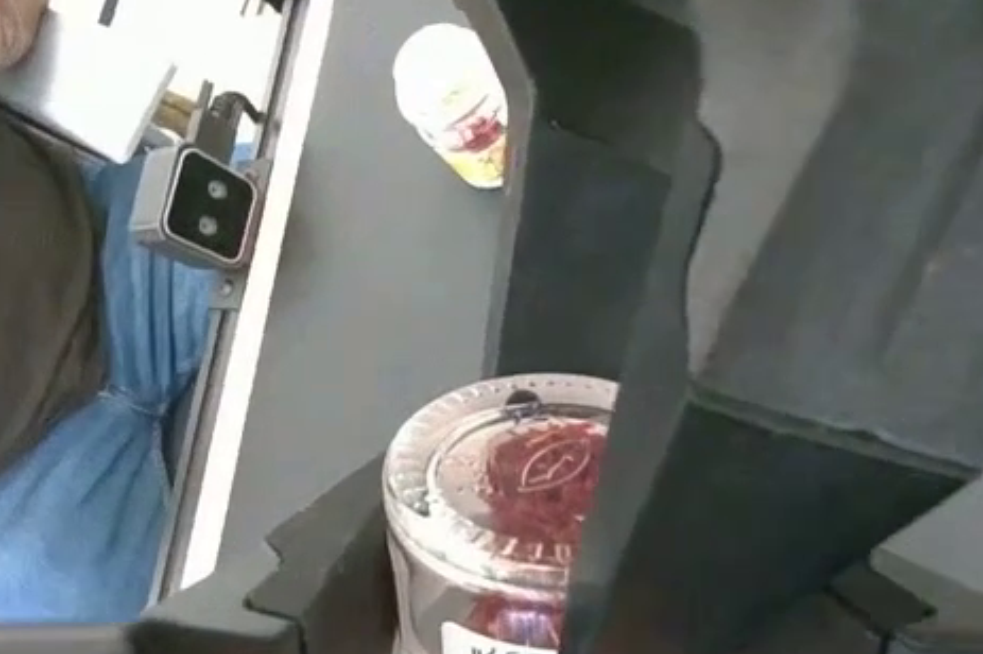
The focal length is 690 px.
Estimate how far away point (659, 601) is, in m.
0.062
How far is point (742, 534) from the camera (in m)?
0.056
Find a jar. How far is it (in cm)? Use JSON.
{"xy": [449, 92], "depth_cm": 23.5}
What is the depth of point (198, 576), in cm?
30.5
